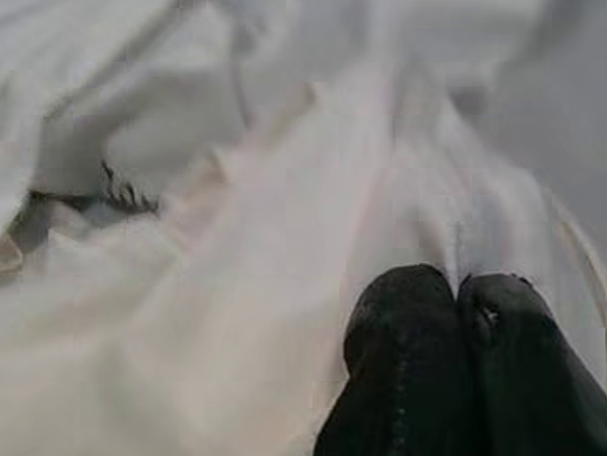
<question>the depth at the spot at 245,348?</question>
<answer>Looks like 0.11 m.</answer>
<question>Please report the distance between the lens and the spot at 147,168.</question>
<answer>Maybe 0.21 m.</answer>
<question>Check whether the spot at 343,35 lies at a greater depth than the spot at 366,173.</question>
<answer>yes</answer>
